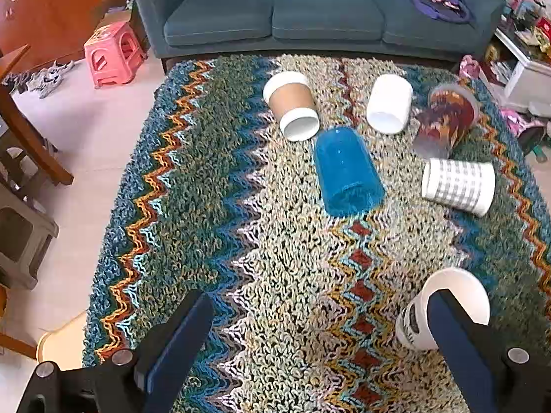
(1) how long the blue plastic cup at <350, 182> in real life
Solution: Around 4.1 in, longest side.
(2) Which is the more distant of the woven cloth at <303, 382> and the blue plastic cup at <350, 182>?
Solution: It's the blue plastic cup.
(3) What's the blue plastic cup at <350, 182>'s width?
Solution: Just about 2.4 in.
(4) Can you tell how far the small white cup at <386, 111> is from the camera?
Solution: The small white cup at <386, 111> sits about 15.6 in away.
